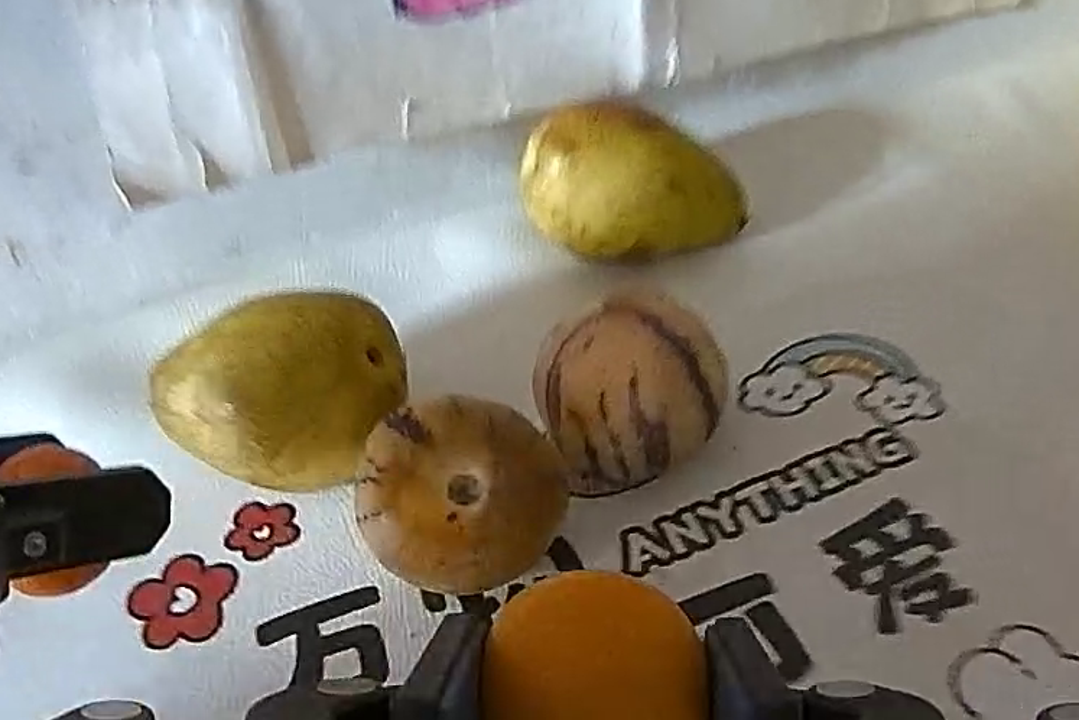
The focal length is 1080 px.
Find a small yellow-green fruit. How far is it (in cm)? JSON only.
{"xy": [291, 378], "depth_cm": 26.5}
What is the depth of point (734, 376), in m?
0.317
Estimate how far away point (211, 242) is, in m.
0.365
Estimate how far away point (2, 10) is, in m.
0.286
